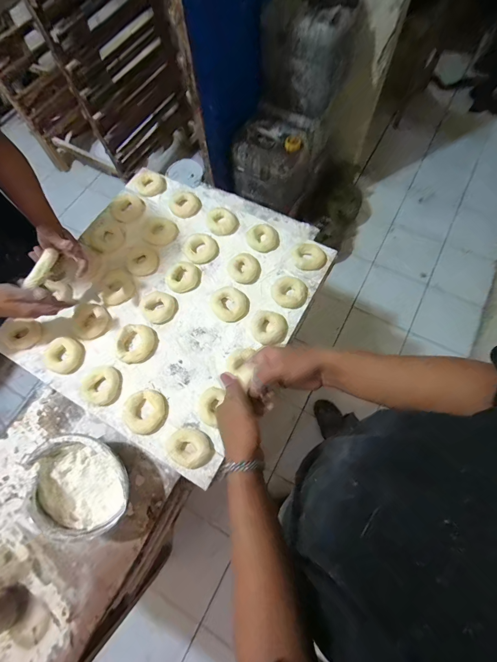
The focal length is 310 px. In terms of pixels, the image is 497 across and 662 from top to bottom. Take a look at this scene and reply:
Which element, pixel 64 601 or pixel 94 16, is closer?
pixel 64 601

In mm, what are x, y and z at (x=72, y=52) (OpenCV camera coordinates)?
(-1088, -1720, 1898)

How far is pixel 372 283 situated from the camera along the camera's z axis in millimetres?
1717

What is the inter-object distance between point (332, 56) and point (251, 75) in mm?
314

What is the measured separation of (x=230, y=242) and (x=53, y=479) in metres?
0.624

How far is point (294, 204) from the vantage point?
151.0 cm

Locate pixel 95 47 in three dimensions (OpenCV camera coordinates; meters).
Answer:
(-0.959, -1.784, 1.932)

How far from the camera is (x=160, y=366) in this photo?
642 mm

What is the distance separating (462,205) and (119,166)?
2144mm

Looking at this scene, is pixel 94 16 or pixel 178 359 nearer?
pixel 178 359

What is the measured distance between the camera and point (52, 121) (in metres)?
2.025

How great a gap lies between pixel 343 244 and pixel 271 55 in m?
0.898

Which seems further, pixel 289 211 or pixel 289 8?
pixel 289 211

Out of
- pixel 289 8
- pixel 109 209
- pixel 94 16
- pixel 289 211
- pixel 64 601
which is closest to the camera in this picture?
pixel 64 601

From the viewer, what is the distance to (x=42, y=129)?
2.019 meters

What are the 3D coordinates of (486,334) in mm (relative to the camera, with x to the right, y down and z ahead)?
(1235, 16, 1596)

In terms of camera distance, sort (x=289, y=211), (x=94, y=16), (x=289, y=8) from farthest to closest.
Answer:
(x=94, y=16), (x=289, y=211), (x=289, y=8)

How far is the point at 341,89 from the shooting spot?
1.334 m

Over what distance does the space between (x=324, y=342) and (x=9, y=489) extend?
1.411m

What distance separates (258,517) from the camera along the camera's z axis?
0.377 m

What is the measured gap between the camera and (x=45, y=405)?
69.7 centimetres

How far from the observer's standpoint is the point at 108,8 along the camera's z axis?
1.761 meters

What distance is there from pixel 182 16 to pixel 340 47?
639 mm
